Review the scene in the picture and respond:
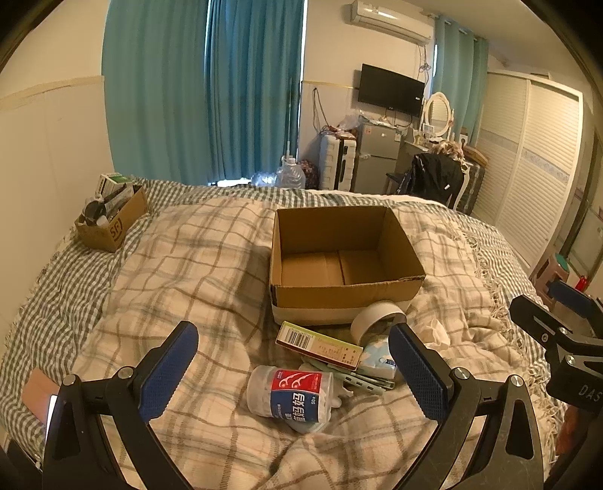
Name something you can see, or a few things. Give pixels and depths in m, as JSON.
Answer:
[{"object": "blue tissue pack", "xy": [379, 360], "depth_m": 0.259}, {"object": "empty open cardboard box", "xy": [344, 259], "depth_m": 0.461}, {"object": "small cardboard box", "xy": [114, 224], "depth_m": 0.472}, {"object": "white tape roll", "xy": [376, 318], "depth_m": 0.279}, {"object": "barcode", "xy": [317, 344], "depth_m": 0.264}]

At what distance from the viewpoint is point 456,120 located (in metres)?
1.836

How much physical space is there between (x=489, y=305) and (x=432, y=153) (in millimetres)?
1403

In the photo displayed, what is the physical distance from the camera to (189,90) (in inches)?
54.06

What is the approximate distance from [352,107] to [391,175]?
3.015 feet

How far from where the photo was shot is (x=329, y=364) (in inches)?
10.24

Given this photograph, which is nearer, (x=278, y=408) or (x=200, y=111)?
(x=278, y=408)

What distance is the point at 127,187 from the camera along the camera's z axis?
503 millimetres

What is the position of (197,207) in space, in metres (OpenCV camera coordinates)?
(-0.222, -0.118, 0.503)

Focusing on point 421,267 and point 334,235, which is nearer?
point 421,267

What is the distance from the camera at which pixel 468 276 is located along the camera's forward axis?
1.349 feet

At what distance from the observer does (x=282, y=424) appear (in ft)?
0.735

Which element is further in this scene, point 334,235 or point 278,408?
point 334,235

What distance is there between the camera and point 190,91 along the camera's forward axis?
1.406 metres

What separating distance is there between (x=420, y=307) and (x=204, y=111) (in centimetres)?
235.1

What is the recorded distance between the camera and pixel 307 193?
67.6cm

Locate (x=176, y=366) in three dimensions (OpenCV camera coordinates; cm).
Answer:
(-4.8, 4.5, 8.0)

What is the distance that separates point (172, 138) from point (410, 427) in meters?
1.785
